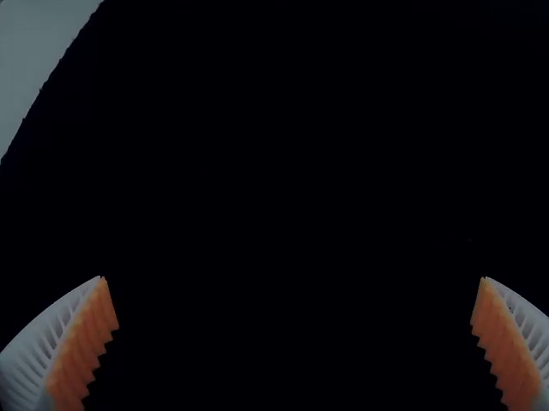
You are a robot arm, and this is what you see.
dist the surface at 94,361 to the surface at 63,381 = 1.8 cm
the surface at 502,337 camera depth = 10.8 cm
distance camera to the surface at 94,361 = 11.0 cm
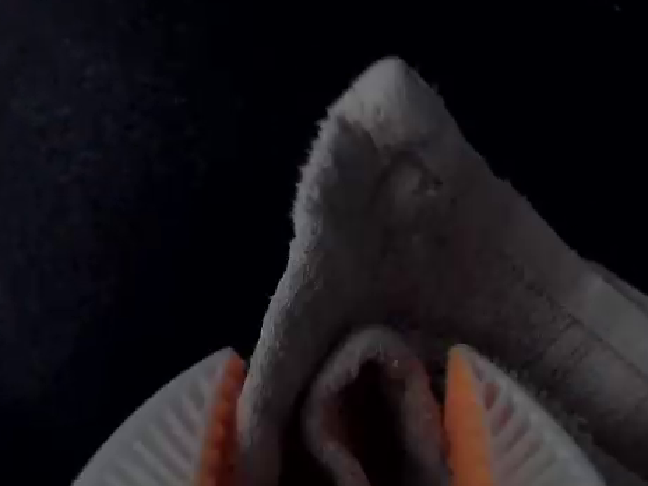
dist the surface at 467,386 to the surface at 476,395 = 0.3 cm
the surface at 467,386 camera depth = 12.0 cm
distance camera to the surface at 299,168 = 24.1 cm
